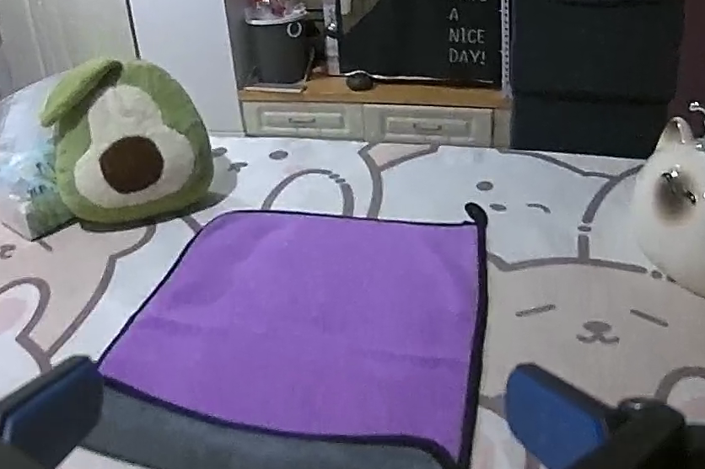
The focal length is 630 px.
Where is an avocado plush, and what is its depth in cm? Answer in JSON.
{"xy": [135, 153], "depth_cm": 65.3}
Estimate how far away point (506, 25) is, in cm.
206.7
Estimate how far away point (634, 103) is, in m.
1.222
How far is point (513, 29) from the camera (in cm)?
119.7
